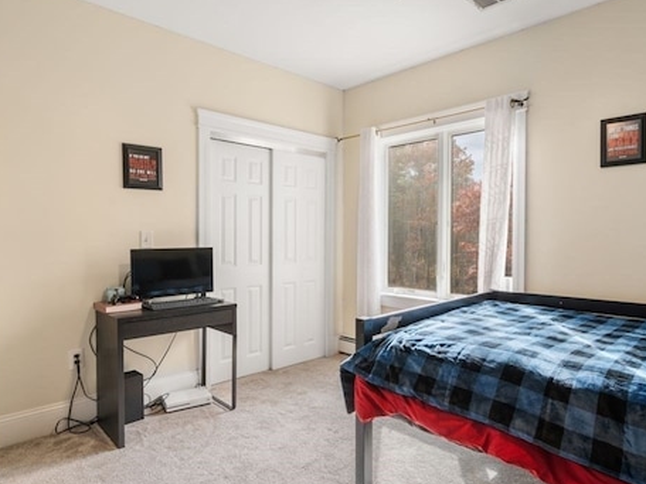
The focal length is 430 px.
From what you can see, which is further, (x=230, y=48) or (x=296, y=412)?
(x=230, y=48)

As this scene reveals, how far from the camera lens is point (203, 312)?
9.68ft

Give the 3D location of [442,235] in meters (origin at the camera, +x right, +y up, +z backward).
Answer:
(1.02, 0.05, -3.56)

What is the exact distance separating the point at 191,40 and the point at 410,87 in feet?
5.87

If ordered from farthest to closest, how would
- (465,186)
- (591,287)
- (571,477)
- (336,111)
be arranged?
1. (336,111)
2. (465,186)
3. (591,287)
4. (571,477)

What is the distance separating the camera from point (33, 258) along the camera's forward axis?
110 inches

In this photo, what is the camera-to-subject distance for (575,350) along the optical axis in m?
1.60

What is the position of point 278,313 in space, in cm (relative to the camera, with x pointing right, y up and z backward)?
(-38, -64, -397)

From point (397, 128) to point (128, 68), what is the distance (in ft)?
6.92

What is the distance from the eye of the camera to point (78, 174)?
2.93 metres

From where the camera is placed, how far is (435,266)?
3623 millimetres

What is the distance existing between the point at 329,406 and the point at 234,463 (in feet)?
2.83

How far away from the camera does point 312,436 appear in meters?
2.60

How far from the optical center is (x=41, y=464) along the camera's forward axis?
244cm

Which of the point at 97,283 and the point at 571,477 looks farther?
the point at 97,283

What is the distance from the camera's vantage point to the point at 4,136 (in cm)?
269

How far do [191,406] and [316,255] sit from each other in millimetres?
1729

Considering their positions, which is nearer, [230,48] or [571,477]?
[571,477]

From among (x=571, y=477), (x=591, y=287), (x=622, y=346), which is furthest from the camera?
(x=591, y=287)

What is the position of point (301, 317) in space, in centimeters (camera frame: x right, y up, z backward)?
(-19, -71, -413)

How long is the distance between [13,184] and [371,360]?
91.3 inches

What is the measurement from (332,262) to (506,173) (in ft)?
6.41

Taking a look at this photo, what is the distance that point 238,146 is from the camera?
146 inches
